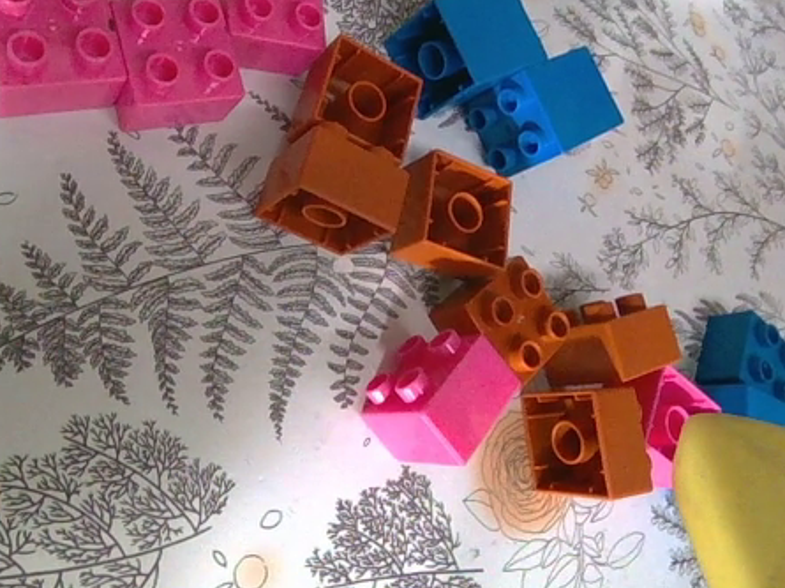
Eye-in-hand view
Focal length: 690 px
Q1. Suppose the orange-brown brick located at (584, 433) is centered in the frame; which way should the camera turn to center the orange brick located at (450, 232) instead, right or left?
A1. left

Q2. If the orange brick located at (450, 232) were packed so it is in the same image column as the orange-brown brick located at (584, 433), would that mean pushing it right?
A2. yes

